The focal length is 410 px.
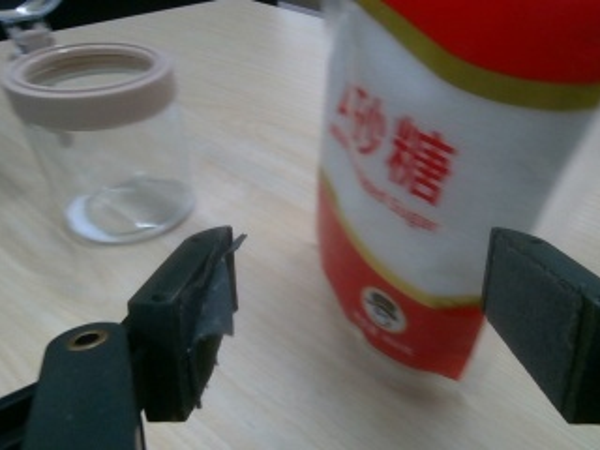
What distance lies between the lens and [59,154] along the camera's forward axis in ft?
0.687

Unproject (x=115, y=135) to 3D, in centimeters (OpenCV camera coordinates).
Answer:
(-9.0, -4.4, 20.4)

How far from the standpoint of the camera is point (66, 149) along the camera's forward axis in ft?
0.675

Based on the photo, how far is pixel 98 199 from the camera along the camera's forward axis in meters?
0.228

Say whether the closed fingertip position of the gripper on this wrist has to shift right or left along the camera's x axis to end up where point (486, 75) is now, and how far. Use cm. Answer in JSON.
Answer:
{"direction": "right", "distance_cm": 3.2}

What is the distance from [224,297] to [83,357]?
3.0 centimetres

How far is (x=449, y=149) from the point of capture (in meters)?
0.116

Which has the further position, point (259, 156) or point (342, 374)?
point (259, 156)

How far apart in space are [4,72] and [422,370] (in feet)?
0.804

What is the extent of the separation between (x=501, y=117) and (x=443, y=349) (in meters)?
0.096

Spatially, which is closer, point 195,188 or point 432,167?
point 432,167

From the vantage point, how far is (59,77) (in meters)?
0.223

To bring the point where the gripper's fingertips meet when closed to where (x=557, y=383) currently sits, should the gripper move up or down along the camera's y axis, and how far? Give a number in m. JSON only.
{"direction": "down", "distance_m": 0.023}

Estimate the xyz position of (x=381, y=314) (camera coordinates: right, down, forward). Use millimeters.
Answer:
(34, 37, 169)

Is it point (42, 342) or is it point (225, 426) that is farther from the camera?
point (42, 342)

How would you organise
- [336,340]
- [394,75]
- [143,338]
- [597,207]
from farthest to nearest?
[597,207] > [336,340] > [394,75] > [143,338]

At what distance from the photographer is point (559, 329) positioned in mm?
71

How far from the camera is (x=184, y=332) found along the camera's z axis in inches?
2.72

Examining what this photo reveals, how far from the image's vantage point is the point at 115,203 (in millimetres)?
230

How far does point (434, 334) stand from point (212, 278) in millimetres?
107

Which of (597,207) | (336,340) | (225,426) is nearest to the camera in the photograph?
(225,426)

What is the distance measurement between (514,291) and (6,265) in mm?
262

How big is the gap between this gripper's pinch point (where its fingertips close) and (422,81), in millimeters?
51

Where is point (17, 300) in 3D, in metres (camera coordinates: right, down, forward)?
(-0.147, 0.040, 0.220)

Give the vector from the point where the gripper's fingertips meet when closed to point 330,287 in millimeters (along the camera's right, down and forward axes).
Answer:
(2, 28, 109)

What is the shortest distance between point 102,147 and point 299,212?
120 mm

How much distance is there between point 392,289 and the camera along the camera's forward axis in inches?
6.14
